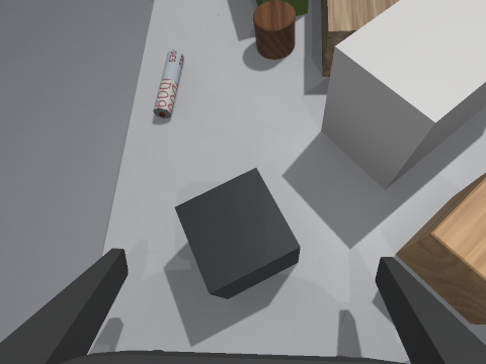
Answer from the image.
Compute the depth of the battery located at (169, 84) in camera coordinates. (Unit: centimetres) Around 18.7 centimetres.
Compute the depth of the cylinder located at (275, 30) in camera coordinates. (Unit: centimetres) Around 17.6 centimetres.
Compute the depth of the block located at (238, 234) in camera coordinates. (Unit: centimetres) Around 11.8 centimetres.
